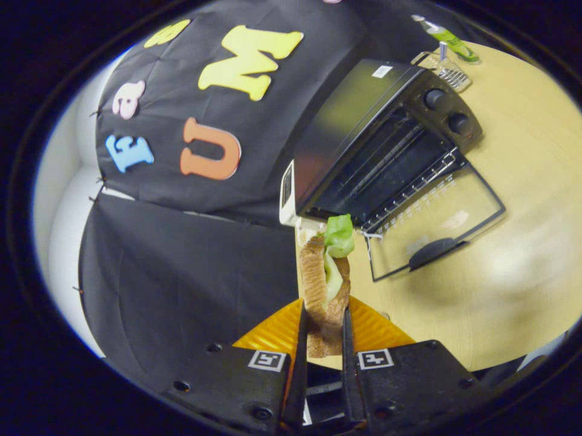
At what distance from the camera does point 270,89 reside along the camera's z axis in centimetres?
49.9

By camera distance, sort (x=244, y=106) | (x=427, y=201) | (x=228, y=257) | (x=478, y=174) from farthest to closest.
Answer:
1. (x=228, y=257)
2. (x=244, y=106)
3. (x=427, y=201)
4. (x=478, y=174)

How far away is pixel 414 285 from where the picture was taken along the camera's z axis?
0.924ft

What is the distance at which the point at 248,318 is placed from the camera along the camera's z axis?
2.867 ft

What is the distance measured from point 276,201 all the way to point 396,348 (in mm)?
825

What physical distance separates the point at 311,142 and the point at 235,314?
37.43 inches

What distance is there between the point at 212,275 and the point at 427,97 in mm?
1064

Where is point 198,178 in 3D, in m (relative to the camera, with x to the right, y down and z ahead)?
(-0.415, -0.194, 0.775)

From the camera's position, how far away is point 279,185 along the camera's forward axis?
79.3 centimetres

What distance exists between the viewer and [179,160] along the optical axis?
0.70 metres

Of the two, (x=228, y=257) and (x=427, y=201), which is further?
(x=228, y=257)

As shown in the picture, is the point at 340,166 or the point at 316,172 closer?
the point at 340,166

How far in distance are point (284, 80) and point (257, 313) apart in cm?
116.7

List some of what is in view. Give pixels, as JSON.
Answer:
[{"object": "small wire rack", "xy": [447, 69]}, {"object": "light wooden table", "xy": [538, 241]}, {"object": "black toaster oven", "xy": [374, 133]}, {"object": "green bottle", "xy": [453, 41]}]

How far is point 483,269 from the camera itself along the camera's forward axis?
6.62 inches

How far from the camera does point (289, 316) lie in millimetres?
109

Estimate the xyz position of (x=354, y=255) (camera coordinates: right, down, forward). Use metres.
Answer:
(0.157, 0.109, 0.458)

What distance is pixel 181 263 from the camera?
0.85 metres
